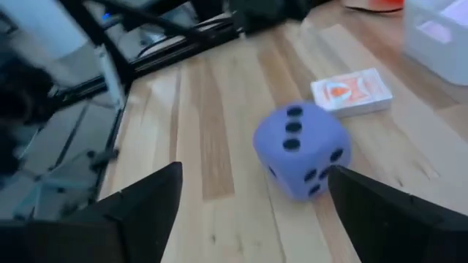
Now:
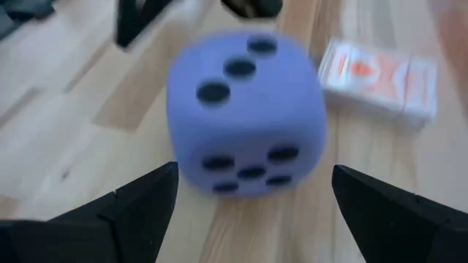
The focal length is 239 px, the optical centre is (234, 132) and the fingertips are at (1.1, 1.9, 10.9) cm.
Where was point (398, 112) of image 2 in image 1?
[372, 103]
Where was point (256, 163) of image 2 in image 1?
[326, 166]
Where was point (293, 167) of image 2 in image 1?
[342, 159]
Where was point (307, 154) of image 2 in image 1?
[346, 149]
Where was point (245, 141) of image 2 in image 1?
[318, 158]
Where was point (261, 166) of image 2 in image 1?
[328, 167]
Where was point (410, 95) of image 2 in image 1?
[373, 92]
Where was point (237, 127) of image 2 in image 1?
[312, 153]
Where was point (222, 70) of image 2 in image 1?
[287, 132]
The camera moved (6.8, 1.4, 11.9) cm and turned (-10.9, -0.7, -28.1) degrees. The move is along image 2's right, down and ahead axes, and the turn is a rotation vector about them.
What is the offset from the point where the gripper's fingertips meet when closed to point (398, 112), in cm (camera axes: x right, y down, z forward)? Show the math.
In image 1: (372, 103)
Lens distortion: small, but the shift is too small to rely on once the turn is undone
Estimated depth ≈ 18.2 cm
Right of the camera ≈ 12.7 cm
Down from the camera ≈ -1.6 cm
Offset = (right, down, depth) - fingertips = (12.7, -1.6, 18.2) - (1.1, 1.9, 10.9) = (11.6, -3.5, 7.3) cm
Would the fingertips close on that exact spot? no
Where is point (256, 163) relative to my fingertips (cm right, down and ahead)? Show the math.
In image 1: (326, 166)
Lens distortion: too large to triangulate
Estimated depth ≈ 12.3 cm
Right of the camera = (x - centre x) * depth / focal length = (256 - 234) * 12.3 / 239 = 1.1 cm
Down from the camera = (y - centre y) * depth / focal length = (163 - 132) * 12.3 / 239 = 1.6 cm
Offset = (right, down, depth) - fingertips = (1.1, 1.6, 12.3) - (1.1, 1.9, 10.9) = (0.0, -0.3, 1.4) cm
Would the fingertips close on that exact spot? maybe
